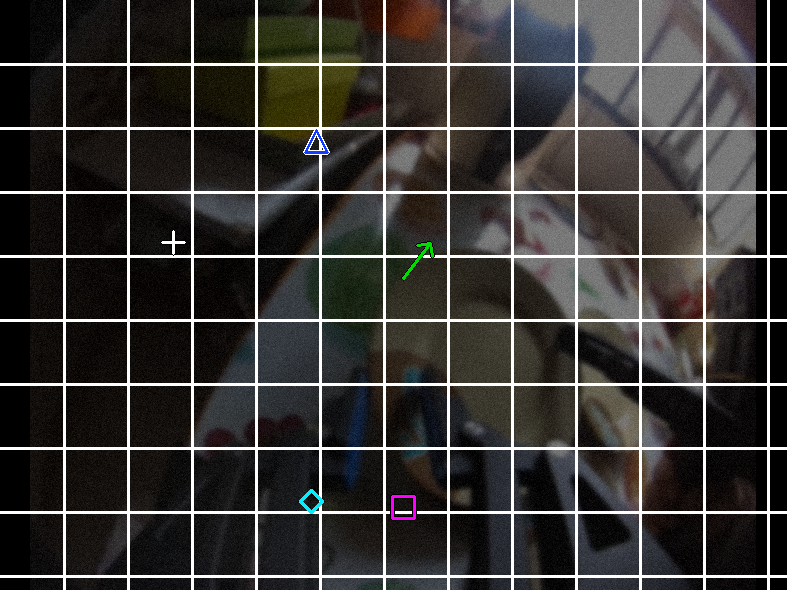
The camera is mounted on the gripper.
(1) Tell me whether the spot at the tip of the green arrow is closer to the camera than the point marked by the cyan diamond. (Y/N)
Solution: N
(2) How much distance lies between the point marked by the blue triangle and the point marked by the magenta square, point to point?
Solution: Close to 28.1 cm.
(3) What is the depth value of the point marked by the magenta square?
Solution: Approximately 11.9 cm.
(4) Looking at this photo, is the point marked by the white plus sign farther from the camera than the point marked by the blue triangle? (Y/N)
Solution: Y
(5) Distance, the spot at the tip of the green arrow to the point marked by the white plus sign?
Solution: My estimate is 45.6 cm.
